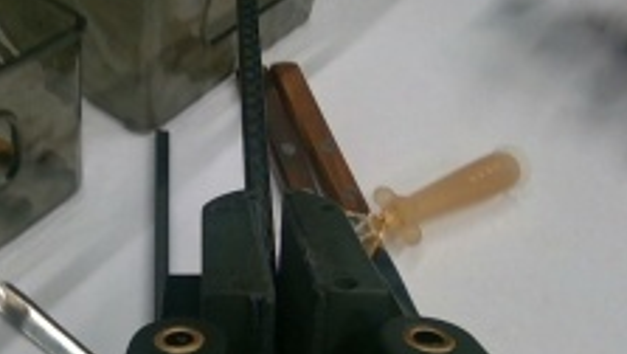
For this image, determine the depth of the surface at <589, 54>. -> 0.416 metres
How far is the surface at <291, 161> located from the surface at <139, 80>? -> 0.073 metres
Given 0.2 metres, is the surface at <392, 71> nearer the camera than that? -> no
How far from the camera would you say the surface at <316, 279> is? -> 0.081 metres
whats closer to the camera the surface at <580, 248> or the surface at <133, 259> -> the surface at <133, 259>
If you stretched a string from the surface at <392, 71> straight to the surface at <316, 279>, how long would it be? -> 0.283 metres
